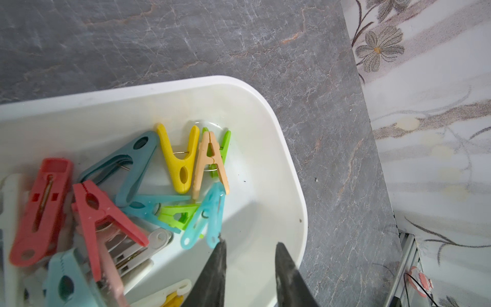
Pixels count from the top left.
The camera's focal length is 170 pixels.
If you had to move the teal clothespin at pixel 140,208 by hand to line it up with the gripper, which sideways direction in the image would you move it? Right.
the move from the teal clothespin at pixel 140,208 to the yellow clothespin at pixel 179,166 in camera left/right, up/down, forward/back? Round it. 2 cm to the right, 3 cm up and 2 cm forward.
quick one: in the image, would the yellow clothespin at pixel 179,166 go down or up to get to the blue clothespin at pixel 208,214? Down.
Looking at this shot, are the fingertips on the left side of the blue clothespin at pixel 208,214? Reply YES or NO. NO.
